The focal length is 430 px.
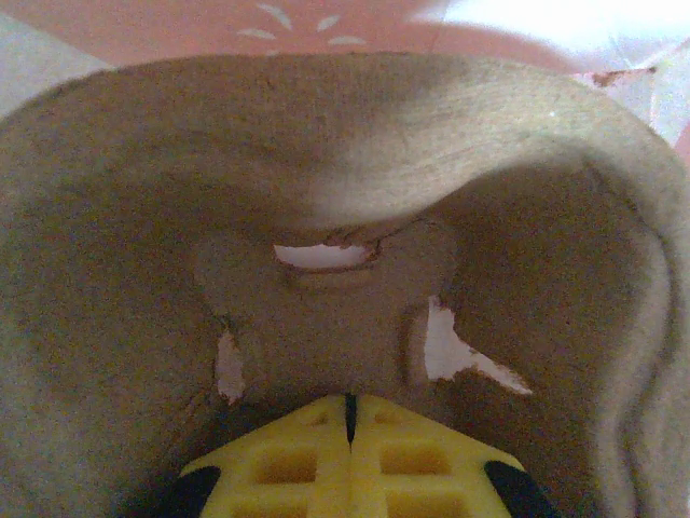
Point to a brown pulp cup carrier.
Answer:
[323,194]

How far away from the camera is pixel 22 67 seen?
0.091 metres

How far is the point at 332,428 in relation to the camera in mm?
74

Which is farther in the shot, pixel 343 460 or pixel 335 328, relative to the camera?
pixel 335 328

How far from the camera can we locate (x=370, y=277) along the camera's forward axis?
0.326 feet

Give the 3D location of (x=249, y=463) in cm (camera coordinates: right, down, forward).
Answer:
(-1.5, 3.1, 6.4)

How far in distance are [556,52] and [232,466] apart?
105 millimetres

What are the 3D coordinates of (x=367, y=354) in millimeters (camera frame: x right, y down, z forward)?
(5, 23, 102)

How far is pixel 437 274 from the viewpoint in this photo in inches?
3.97

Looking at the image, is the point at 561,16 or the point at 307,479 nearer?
the point at 307,479

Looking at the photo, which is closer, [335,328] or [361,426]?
[361,426]

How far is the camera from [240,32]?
3.61 inches

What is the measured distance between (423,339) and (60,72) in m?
0.102

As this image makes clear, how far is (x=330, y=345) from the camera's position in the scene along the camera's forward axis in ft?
0.331

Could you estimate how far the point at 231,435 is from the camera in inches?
3.64

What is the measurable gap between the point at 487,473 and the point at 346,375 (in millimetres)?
47

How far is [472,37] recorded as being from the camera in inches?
3.66
